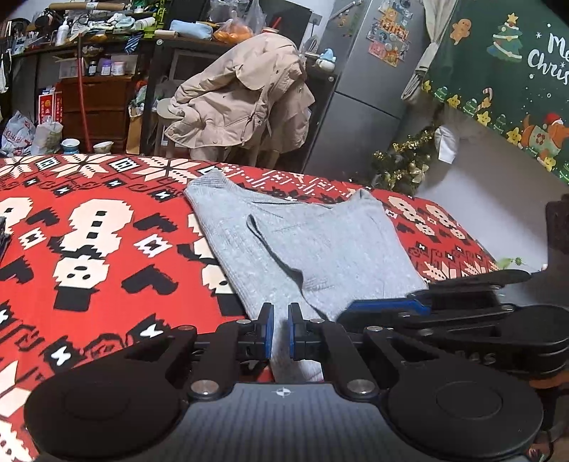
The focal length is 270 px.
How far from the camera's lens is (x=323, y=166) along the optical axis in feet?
5.117

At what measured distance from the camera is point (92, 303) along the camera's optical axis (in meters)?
0.152

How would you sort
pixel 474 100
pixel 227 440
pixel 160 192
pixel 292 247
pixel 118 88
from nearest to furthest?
1. pixel 227 440
2. pixel 292 247
3. pixel 160 192
4. pixel 474 100
5. pixel 118 88

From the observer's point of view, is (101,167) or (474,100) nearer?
(101,167)

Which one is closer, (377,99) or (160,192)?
(160,192)

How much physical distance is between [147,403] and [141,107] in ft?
5.189

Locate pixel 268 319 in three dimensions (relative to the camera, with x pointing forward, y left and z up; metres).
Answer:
(0.126, 0.007, -0.035)

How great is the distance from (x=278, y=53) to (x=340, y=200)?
0.630m

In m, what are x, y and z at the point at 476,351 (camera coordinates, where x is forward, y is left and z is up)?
(0.099, -0.096, -0.051)

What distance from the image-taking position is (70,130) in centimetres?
108.3

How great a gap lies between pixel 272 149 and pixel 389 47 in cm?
94.8

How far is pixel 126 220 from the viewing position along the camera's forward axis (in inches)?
8.94

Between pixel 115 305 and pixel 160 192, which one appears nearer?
pixel 115 305

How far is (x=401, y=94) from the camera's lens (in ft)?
4.214

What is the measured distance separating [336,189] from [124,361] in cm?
42.4

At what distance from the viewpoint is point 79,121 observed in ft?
3.517

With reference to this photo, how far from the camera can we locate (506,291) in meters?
0.125

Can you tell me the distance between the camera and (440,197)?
4.137ft

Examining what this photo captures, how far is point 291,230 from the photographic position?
0.880ft

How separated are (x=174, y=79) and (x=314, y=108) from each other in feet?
2.918

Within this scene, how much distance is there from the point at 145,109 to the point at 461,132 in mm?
1629

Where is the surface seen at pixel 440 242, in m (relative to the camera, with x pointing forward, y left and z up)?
(0.417, -0.282, 0.010)

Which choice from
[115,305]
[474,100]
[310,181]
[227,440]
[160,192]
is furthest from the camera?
[474,100]
